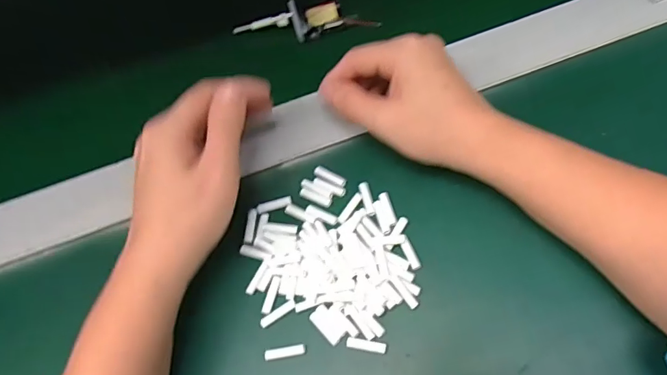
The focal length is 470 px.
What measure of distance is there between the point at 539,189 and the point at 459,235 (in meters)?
0.059

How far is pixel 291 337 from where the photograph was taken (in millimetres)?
282

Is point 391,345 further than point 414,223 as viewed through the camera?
No

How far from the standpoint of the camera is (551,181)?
0.247m

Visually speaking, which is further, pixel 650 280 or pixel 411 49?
pixel 411 49

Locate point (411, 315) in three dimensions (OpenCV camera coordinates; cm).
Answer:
(4.6, 7.5, 27.4)

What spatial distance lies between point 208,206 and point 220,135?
0.134ft

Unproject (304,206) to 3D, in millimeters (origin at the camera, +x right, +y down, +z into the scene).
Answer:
(-19, 13, 317)

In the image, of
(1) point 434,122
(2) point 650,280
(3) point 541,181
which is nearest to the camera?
(2) point 650,280

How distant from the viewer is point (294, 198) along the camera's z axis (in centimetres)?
32.2

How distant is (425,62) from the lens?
275mm

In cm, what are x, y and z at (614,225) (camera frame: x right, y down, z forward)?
(14.4, 2.0, 22.9)

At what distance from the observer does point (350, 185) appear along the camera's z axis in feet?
1.042

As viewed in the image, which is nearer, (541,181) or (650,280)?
(650,280)

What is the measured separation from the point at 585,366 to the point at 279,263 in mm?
188

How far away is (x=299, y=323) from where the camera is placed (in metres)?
0.285

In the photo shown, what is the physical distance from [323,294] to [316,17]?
0.795 feet

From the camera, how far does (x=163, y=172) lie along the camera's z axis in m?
0.263

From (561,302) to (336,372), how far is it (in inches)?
5.35

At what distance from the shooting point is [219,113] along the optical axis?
27.1 cm

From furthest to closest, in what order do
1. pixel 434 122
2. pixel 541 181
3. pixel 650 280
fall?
1. pixel 434 122
2. pixel 541 181
3. pixel 650 280

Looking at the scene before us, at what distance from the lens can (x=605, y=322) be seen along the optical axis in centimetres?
25.0

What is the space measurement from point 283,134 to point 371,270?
0.125 meters
